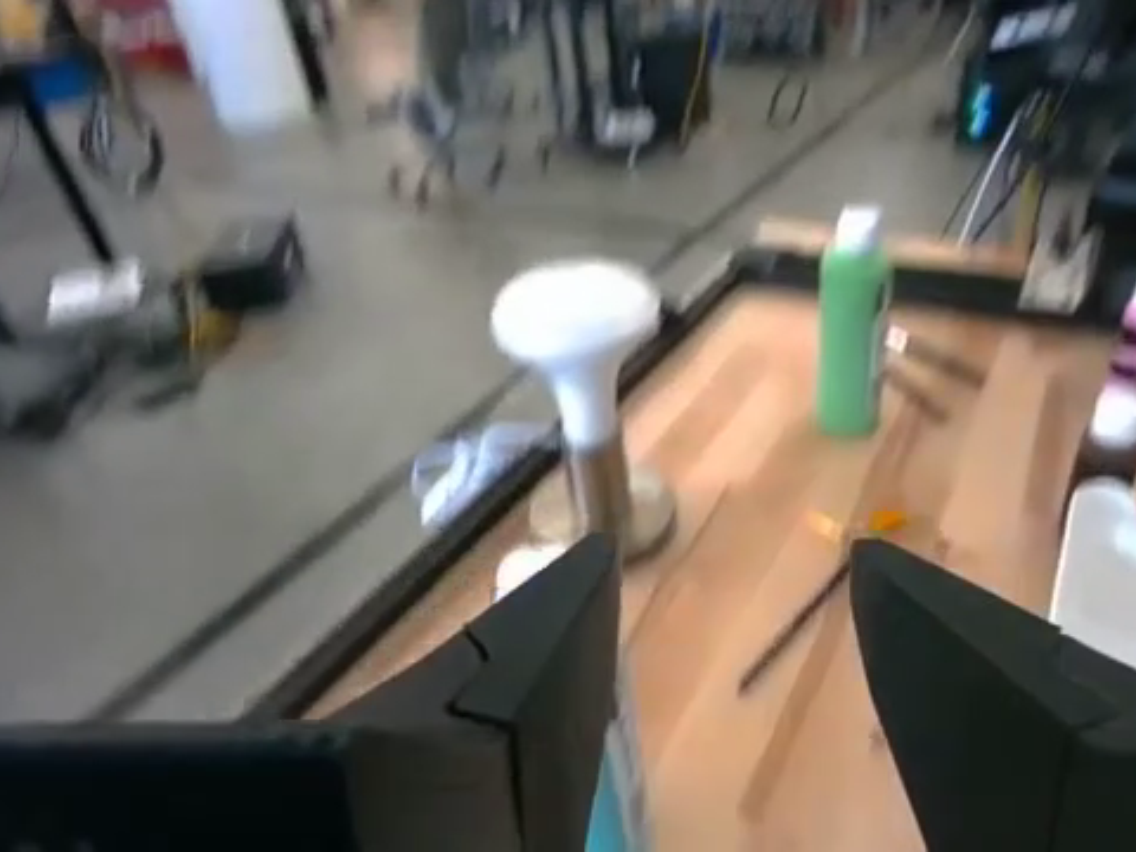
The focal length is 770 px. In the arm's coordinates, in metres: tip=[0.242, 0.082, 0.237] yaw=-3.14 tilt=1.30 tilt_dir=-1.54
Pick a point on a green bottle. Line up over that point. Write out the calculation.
Green bottle: at (857, 268)
Going straight down, the gripper lands: below the picture
Error right in the picture ~ 0.098 m
Error up in the picture ~ 0.374 m
Picture right, in the arm's axes = (cos(yaw), sin(yaw)) = (cos(-3.14), sin(-3.14)) = (-1.000, -0.002)
Picture up, in the arm's axes = (-sin(yaw), cos(yaw)) = (0.002, -1.000)
Move = error right * picture right + error up * picture up = 0.098 * (-1.000, -0.002) + 0.374 * (0.002, -1.000) = (-0.097, -0.374) m
Goal = tip + move = (0.242, 0.082) + (-0.097, -0.374) = (0.145, -0.292) m
Distance to move = sqrt((-0.097)**2 + (-0.374)**2) = 0.386 m
Lined up to begin with (within 0.02 m)? 0.386 >= 0.02, so no
